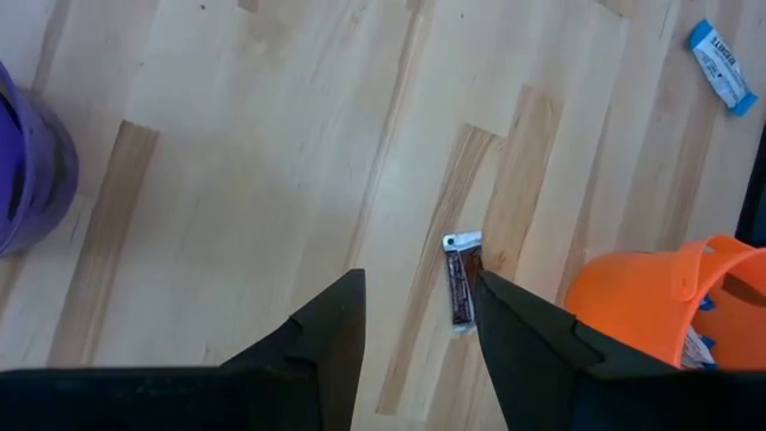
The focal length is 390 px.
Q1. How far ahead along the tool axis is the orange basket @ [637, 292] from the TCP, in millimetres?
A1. 137 mm

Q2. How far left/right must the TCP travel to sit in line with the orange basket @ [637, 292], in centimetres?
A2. Right 16.3 cm

